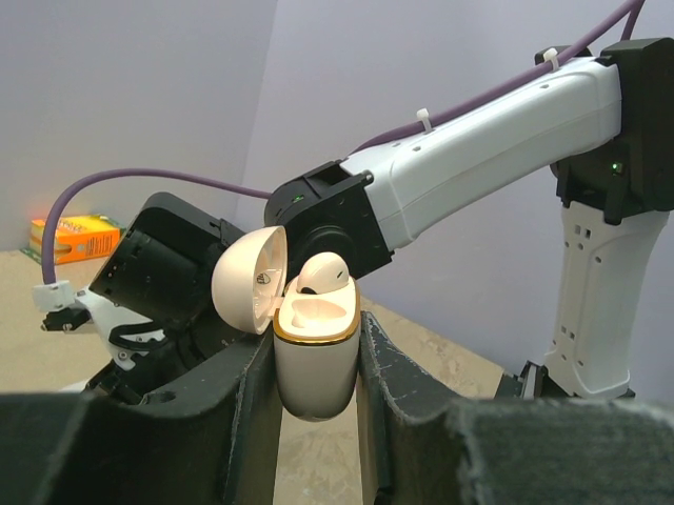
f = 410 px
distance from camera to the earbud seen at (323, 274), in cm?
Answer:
12.3 centimeters.
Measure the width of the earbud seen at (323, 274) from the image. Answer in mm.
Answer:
15 millimeters.
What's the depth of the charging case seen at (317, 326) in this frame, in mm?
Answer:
104 millimeters.
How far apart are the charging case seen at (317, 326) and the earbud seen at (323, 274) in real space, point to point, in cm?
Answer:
2.3 centimeters.
